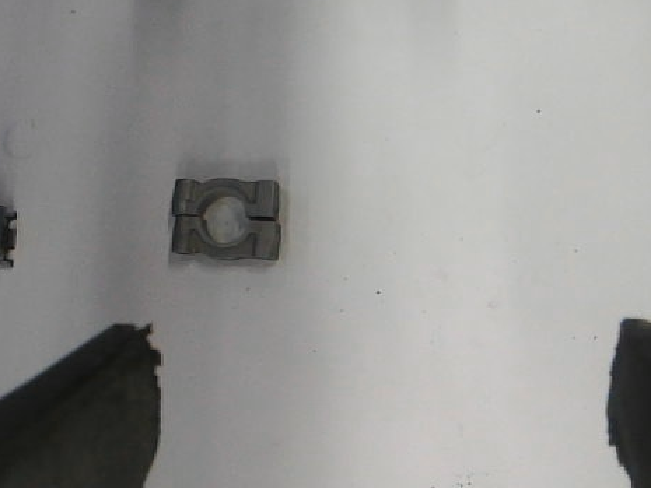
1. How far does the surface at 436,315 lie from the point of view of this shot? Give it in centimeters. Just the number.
32.9
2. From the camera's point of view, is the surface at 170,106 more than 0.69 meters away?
no
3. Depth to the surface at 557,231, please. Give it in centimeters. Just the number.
32.6
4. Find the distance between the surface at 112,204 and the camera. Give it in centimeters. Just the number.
36.2
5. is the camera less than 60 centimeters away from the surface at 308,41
yes
